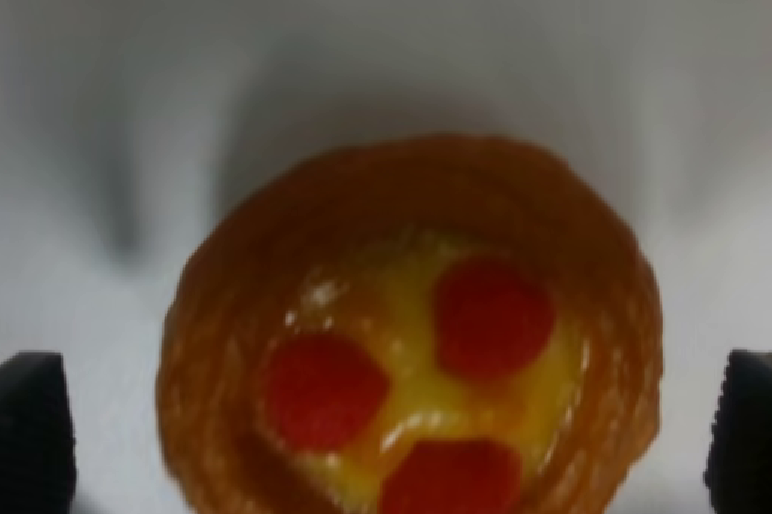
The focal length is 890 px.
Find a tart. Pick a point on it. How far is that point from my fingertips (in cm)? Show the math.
Where the fingertips would meet: pixel (408, 427), depth ≈ 12.0 cm
Tart: pixel (410, 347), depth ≈ 11.7 cm
Forward = object depth − fingertip depth = 11.7 − 12.0 = -0.3 cm
Right of the fingertips ≈ 0.0 cm
Down from the fingertips ≈ -1.1 cm
Total distance = √(forward² + right² + down²) = √((-0.3)² + 0.0² + (-1.1)²) = 1.1 cm
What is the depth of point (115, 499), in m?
0.143
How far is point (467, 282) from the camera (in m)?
0.116
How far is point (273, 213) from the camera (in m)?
0.113
